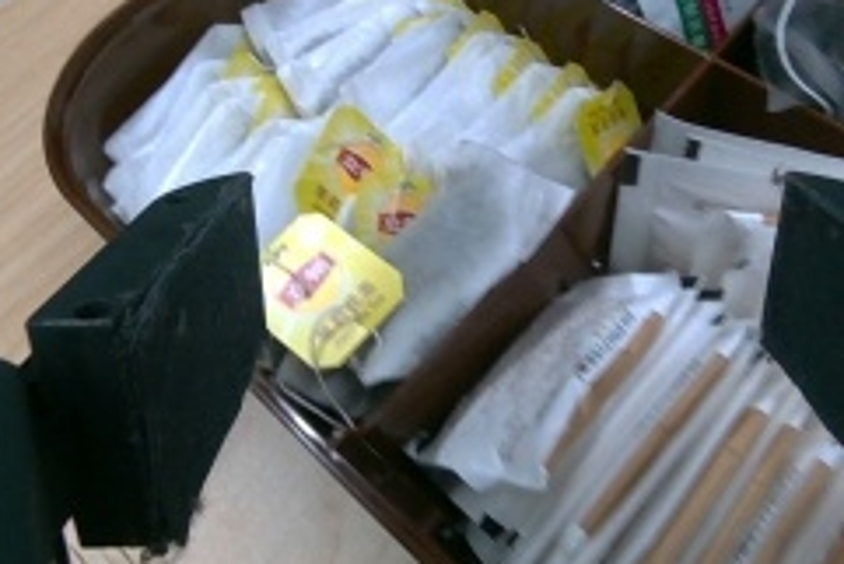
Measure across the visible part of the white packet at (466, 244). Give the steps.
Actual size ≈ 5.4 cm
Endpoints: (386, 379), (514, 166)
Apparent size = √((514 − 386)² + (379 − 166)²) = 249 px
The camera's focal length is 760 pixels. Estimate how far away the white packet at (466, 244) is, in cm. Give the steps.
Depth = focal length × actual size ÷ apparent size = 760 × 5.4 ÷ 249 = 16.5 cm
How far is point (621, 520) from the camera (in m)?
0.136
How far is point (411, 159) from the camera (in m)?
0.201
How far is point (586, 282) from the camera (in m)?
0.187
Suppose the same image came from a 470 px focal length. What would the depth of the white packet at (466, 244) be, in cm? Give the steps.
Depth = focal length × actual size ÷ apparent size = 470 × 5.4 ÷ 249 = 10.2 cm
